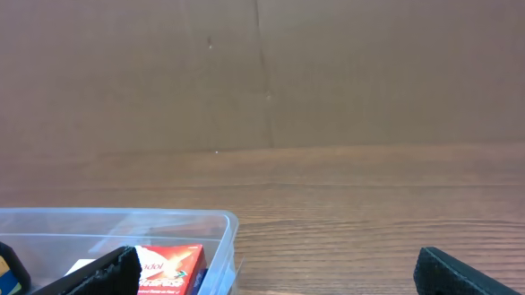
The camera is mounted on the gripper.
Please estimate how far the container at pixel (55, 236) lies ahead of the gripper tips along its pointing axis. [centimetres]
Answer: 18.6 cm.
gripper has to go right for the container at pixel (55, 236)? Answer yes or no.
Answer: No
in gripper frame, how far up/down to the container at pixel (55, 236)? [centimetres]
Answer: 14.5 cm down.
